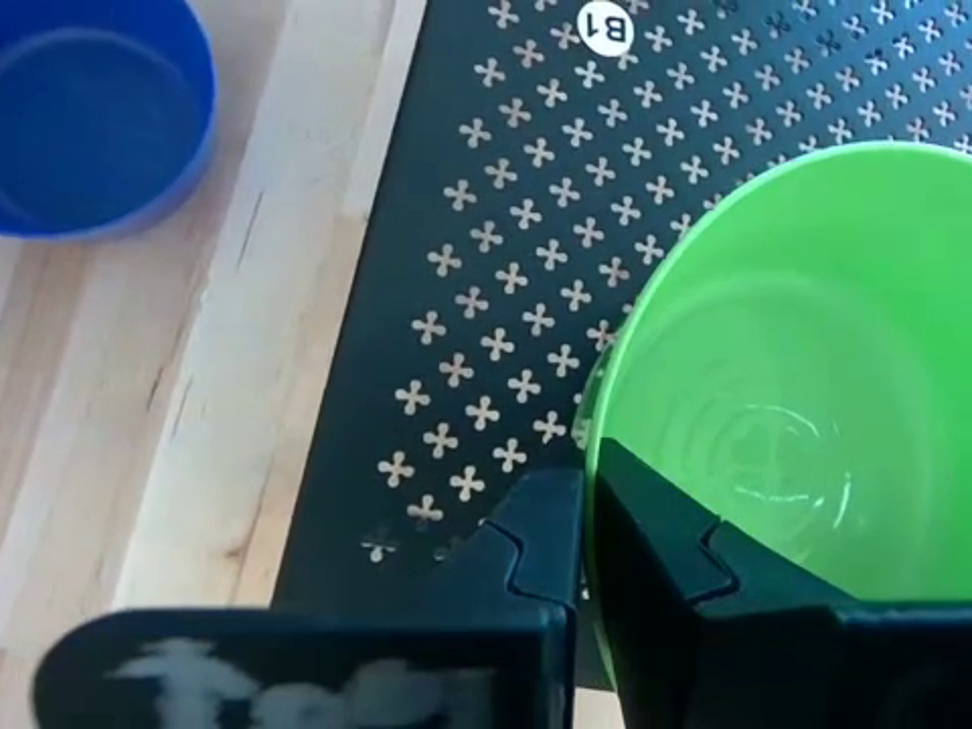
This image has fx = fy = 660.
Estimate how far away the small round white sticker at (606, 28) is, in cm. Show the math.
Actual size ≈ 1.4 cm
Endpoints: (578, 28), (632, 28)
Size in pixels = 632 - 578 = 54 px
Depth = focal length × actual size / size in pixels = 660 × 1.4 / 54 = 17.1 cm
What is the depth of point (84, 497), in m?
0.260
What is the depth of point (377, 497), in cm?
14.2
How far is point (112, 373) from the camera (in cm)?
26.8
